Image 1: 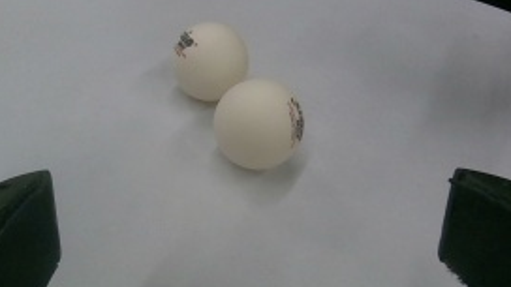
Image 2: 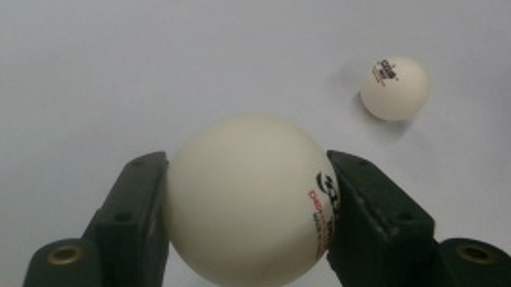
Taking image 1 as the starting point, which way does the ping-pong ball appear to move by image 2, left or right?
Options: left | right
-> right
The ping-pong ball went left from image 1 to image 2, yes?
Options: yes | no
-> no
